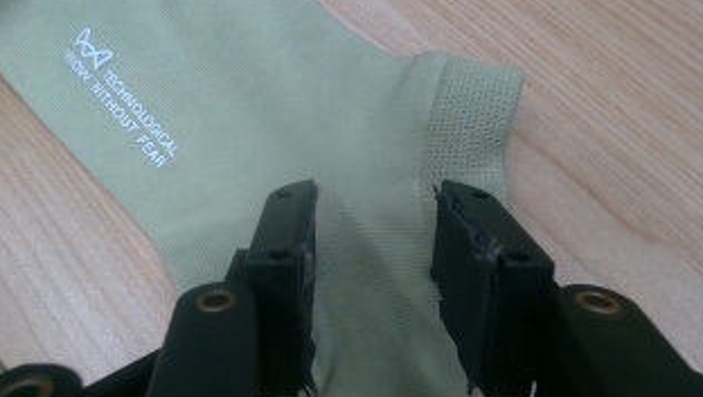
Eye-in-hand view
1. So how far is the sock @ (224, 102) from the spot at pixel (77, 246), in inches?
approximately 2in
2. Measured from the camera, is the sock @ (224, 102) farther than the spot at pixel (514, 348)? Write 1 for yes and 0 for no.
1
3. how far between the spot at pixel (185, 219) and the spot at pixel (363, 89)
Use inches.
approximately 2in
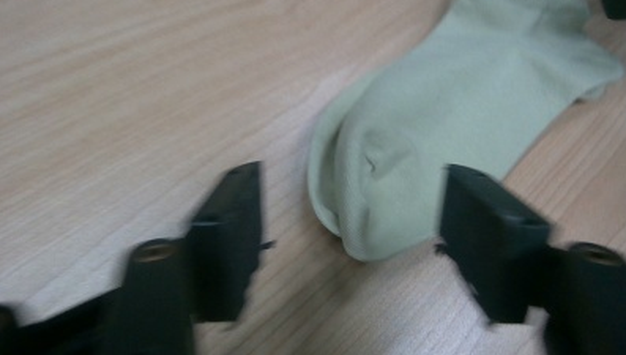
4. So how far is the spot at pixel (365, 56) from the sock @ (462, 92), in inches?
approximately 2in
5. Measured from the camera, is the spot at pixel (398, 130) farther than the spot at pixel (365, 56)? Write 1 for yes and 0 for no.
0
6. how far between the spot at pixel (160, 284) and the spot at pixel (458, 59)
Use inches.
approximately 7in
